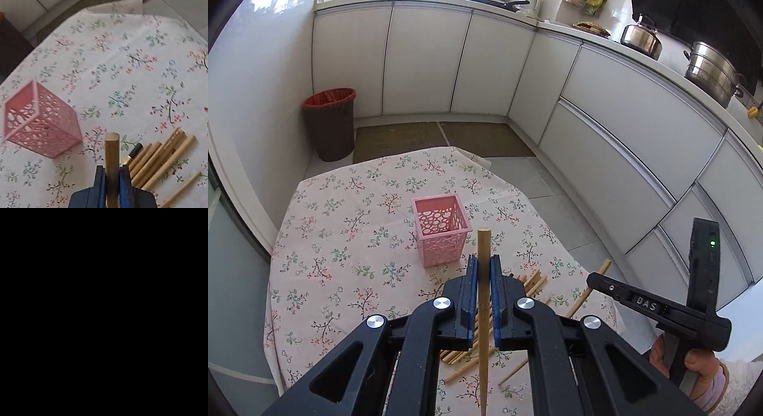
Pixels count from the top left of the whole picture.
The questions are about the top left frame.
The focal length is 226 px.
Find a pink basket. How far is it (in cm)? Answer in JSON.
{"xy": [40, 125], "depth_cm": 29.0}
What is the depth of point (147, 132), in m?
0.298
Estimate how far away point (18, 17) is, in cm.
108.1
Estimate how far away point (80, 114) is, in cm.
37.5
